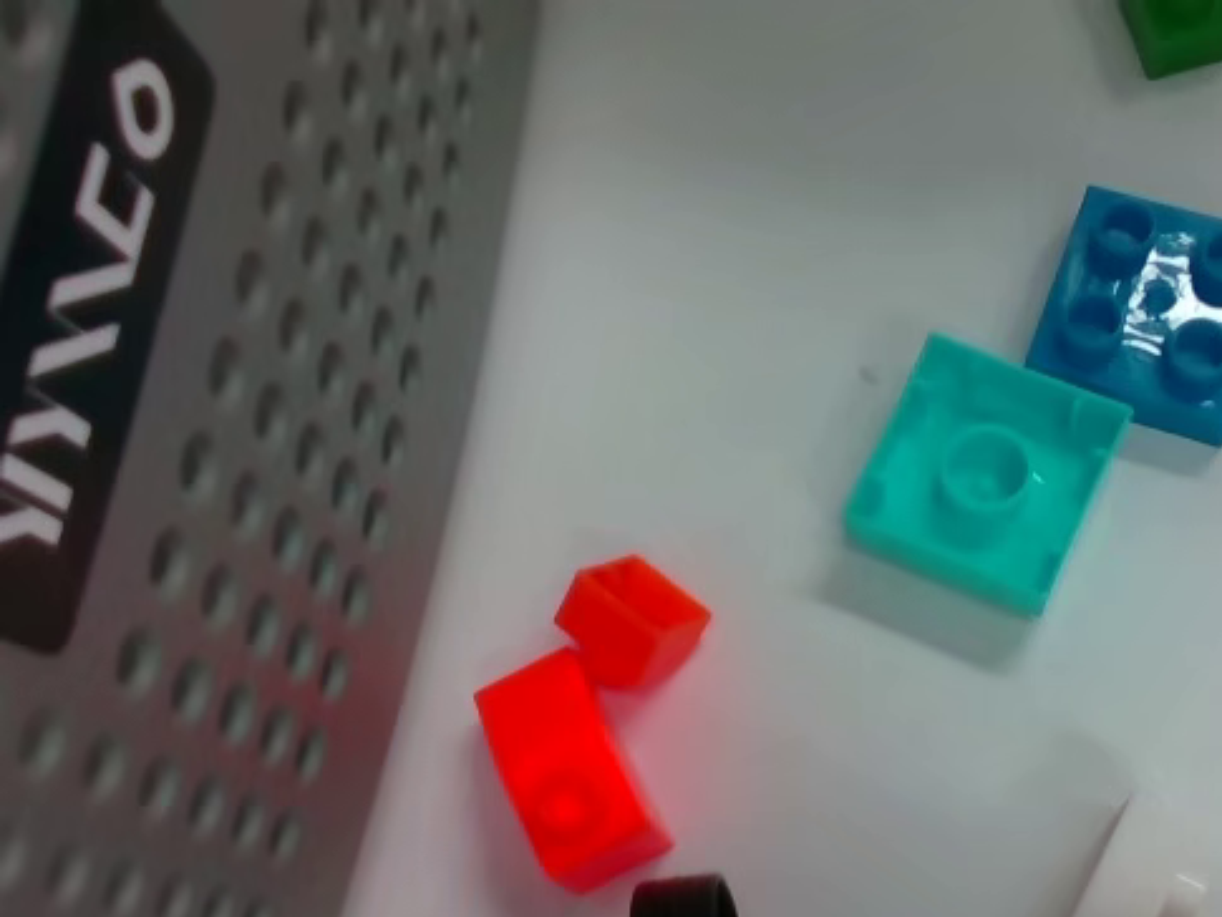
Physically, between the red block seen at (631, 618) and the blue block seen at (1150, 326), the wider object is the blue block.
In this photo, the way the blue block seen at (1150, 326) must go, left or right, to reach the red block seen at (631, 618) is left.
The red block seen at (631, 618) is the target; the vertical direction the blue block seen at (1150, 326) needs to travel in the image is down.
